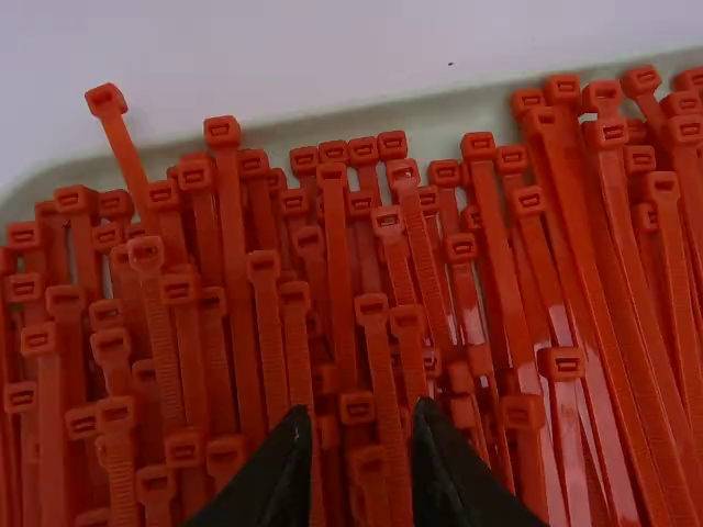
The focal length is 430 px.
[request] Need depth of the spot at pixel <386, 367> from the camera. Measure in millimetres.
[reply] 114 mm
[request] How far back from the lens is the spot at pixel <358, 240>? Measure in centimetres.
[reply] 12.8 cm
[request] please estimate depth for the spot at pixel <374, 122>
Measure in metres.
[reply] 0.137 m
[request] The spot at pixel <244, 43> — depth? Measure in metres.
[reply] 0.149 m
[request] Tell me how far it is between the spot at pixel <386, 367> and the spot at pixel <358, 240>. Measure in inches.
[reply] 1.5 in
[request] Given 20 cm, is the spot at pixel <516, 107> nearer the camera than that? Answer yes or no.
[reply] yes
